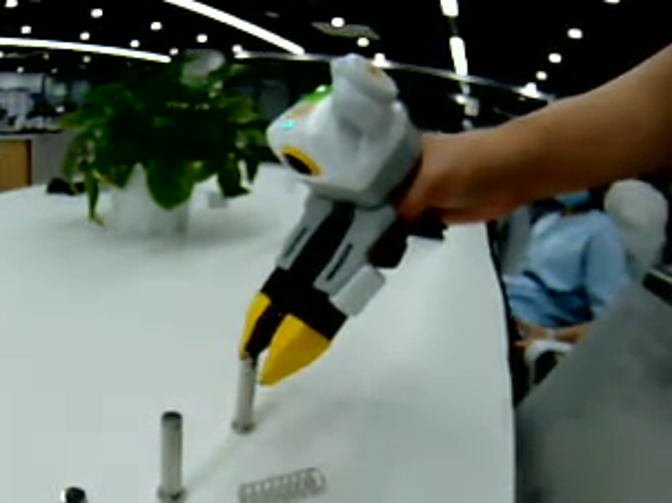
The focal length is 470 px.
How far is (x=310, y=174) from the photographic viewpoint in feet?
0.95

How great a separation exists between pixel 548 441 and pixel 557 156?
8.78 inches

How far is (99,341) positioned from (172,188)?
0.34m

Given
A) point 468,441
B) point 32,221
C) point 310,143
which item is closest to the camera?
point 310,143

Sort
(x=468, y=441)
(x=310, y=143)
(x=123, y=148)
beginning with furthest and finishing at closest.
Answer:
(x=123, y=148)
(x=468, y=441)
(x=310, y=143)

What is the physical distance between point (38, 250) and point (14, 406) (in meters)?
0.41

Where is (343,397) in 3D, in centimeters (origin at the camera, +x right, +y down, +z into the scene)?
(0.9, 11.8, 37.5)

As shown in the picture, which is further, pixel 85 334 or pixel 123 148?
pixel 123 148

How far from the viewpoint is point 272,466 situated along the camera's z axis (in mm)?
280

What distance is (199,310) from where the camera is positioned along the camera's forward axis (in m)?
0.49

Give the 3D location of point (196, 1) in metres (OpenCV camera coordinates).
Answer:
(-1.469, -3.108, 4.998)

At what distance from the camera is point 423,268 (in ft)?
2.64

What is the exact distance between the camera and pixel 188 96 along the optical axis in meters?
0.67

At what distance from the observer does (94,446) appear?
0.843 feet

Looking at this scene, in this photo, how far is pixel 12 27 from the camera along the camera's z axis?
459.6 centimetres

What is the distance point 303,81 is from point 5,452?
6.06 m

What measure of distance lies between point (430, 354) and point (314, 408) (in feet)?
0.58

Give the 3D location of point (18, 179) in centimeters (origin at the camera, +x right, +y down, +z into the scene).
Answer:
(-284.8, -79.4, 362.4)

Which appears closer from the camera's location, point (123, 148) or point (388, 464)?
point (388, 464)

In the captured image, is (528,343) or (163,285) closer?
(163,285)

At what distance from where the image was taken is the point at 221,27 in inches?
227.67

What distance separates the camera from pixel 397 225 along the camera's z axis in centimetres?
28.5

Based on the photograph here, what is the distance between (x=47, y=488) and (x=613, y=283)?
47.02 inches
